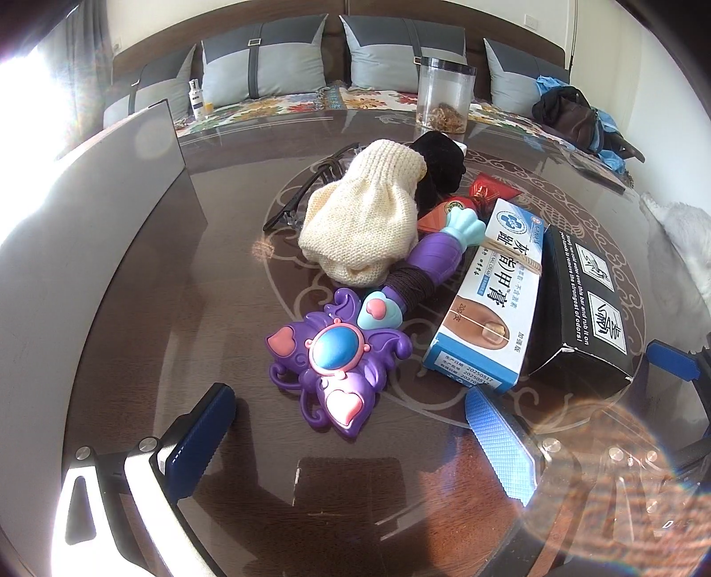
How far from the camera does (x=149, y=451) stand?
6.0cm

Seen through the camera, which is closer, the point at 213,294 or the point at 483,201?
the point at 213,294

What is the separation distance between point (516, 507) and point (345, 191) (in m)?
0.172

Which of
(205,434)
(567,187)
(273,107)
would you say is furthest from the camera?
(273,107)

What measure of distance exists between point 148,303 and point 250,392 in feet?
0.333

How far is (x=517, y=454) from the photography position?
6.3 cm

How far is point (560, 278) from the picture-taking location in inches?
4.40

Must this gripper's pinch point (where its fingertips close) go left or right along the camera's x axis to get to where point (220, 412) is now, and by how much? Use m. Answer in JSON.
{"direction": "left", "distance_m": 0.051}

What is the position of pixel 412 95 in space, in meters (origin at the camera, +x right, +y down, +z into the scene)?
(0.252, -0.842, 0.821)

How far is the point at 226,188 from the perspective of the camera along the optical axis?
22.4 centimetres

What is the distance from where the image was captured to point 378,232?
117mm

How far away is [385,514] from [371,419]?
0.139 ft

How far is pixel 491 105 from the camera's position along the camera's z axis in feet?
2.926

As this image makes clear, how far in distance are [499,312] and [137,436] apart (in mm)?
187

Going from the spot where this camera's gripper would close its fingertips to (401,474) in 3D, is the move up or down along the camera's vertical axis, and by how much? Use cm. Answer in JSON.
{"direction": "down", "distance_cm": 3.2}

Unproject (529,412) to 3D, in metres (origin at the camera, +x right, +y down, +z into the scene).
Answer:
(0.088, 0.051, 0.105)

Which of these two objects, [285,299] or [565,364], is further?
[285,299]

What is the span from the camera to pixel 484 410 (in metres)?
0.091

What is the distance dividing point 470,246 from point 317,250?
3.16 inches

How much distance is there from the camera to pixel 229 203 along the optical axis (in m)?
0.207

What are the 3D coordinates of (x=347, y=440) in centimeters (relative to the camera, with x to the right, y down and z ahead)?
(-0.1, 5.5, 10.3)

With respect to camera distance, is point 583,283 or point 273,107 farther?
point 273,107

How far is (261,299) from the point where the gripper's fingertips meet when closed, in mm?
64

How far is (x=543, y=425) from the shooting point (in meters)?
0.101

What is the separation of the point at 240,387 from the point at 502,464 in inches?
4.43

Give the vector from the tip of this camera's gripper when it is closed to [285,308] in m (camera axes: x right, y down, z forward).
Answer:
(-0.033, -0.034, 0.012)

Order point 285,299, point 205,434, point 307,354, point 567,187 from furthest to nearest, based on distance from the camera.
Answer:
1. point 567,187
2. point 285,299
3. point 307,354
4. point 205,434
